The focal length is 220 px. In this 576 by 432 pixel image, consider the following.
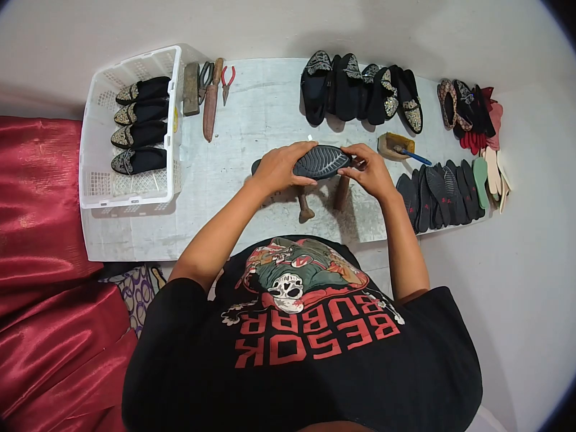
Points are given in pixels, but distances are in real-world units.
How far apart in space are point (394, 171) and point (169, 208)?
0.79 meters

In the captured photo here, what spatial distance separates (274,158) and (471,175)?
0.95 m

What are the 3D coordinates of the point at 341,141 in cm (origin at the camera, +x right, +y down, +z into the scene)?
(18.3, -24.8, 70.1)

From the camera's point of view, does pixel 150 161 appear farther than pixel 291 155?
Yes

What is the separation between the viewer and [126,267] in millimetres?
977

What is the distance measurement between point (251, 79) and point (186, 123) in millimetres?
265

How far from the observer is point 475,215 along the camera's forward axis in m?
0.77

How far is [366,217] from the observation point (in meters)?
0.73

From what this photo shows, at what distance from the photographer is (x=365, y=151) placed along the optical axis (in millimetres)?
458

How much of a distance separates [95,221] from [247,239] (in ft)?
1.97

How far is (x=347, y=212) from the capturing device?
0.72m

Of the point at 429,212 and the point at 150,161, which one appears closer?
the point at 150,161

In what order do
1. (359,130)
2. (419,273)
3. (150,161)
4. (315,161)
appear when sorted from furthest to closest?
(359,130)
(150,161)
(315,161)
(419,273)

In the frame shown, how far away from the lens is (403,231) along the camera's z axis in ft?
1.38

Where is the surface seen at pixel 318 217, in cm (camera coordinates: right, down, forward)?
(9.9, 0.4, 70.8)

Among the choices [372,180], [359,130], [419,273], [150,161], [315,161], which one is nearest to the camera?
[419,273]

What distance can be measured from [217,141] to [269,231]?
32.8 centimetres

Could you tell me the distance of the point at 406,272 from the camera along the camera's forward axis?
1.295 ft

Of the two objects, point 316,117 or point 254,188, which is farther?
point 316,117

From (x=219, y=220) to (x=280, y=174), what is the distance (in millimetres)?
162

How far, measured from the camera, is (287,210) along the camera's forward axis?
27.44 inches

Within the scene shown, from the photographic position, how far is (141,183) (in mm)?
614

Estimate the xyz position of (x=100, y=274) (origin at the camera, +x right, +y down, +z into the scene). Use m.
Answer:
(-0.964, 0.308, 0.809)
